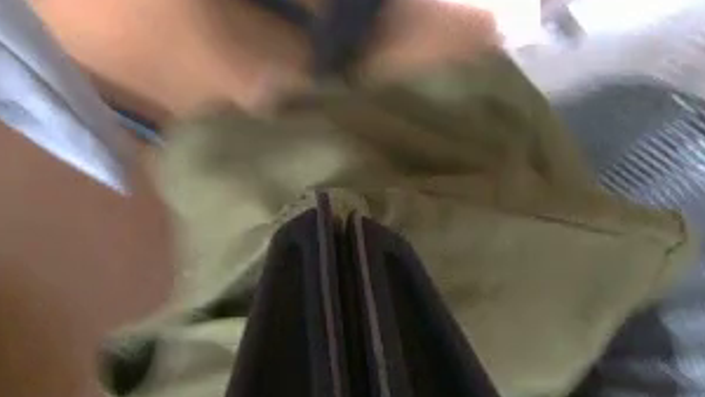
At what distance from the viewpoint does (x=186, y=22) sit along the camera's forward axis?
62.9 cm

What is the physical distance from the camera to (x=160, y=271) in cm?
62.0

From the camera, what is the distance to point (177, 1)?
2.067 ft

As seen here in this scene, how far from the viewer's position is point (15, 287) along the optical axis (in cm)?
60.2

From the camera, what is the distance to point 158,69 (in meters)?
0.624

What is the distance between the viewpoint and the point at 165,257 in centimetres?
62.2

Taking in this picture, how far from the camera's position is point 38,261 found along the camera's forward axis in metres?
0.606

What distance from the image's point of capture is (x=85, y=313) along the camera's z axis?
0.607 metres
